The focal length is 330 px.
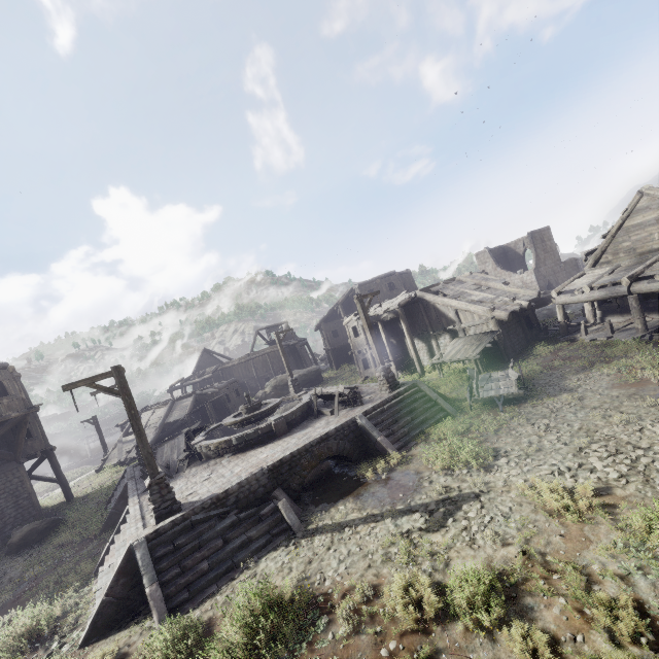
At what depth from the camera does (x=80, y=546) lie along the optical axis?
1406 cm

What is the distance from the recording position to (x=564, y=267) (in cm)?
4019

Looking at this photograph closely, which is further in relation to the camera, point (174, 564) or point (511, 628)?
point (174, 564)

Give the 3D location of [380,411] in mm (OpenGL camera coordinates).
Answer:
(2120, -3404, -13703)

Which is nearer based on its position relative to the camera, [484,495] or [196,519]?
[484,495]

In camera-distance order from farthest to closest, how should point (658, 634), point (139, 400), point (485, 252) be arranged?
point (139, 400)
point (485, 252)
point (658, 634)

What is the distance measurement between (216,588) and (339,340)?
32569mm

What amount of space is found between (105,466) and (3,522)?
26.7 feet

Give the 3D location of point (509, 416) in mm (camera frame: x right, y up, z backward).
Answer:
(6561, -3177, -12031)

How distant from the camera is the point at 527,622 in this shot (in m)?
5.15

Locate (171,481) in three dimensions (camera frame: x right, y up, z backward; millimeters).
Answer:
(-6423, -6172, -13391)

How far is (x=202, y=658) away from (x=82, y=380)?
7480 mm

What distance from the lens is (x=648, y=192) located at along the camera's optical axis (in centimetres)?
1521

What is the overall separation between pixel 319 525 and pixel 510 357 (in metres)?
15.3

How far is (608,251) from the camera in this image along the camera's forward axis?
715 inches

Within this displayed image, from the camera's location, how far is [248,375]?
44.2 m

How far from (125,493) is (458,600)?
50.5ft

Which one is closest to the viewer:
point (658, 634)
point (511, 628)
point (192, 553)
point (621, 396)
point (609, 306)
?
point (658, 634)

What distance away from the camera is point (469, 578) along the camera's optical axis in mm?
5707

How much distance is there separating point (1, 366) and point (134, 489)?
12957 mm

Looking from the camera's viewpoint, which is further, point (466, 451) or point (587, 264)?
point (587, 264)

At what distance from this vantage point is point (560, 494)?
7133mm

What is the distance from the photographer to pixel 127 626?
809 cm
